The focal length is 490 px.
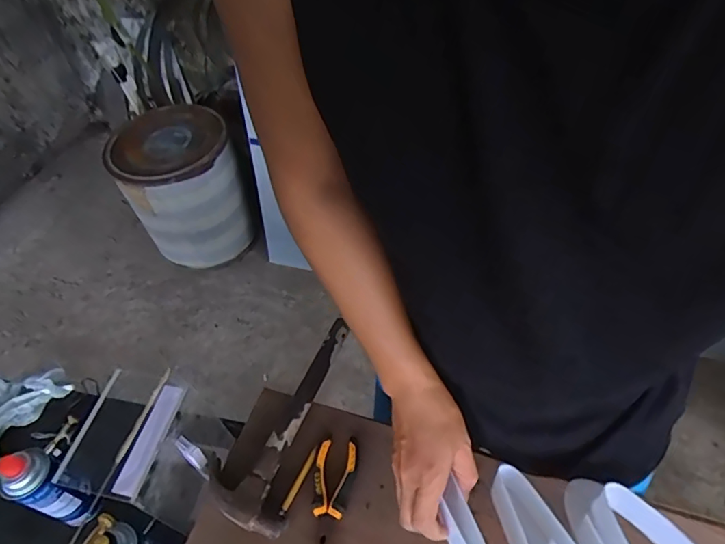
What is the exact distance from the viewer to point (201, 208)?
1654 millimetres

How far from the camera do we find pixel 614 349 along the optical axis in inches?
12.69

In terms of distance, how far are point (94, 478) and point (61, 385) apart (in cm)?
19.0

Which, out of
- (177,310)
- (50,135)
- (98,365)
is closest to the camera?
(98,365)

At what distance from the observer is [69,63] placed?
2.337m

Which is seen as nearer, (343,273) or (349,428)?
(343,273)

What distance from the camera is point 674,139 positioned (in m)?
0.230

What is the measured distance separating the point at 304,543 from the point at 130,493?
21.7 cm

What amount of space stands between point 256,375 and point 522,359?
1280 mm

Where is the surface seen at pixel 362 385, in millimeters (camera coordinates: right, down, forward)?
(-1, 347, 1501)

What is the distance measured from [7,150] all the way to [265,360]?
1.509 m

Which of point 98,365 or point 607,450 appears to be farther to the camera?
point 98,365

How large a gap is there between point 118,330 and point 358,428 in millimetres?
1328

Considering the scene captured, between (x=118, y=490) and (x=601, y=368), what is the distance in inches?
21.77

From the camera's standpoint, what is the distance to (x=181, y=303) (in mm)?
1733

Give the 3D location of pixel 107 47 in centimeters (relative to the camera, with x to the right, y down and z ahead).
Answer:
(-88.2, -77.8, 170.6)

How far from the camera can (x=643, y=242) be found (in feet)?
0.881

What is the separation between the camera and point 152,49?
1.982 metres

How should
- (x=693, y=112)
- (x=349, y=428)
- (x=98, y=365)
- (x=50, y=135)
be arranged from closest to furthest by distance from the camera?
1. (x=693, y=112)
2. (x=349, y=428)
3. (x=98, y=365)
4. (x=50, y=135)

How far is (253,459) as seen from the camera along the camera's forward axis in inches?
23.84

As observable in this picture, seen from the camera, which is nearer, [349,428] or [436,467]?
[436,467]

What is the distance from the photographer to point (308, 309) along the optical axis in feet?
5.546

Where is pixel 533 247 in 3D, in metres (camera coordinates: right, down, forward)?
(0.101, -0.014, 0.293)
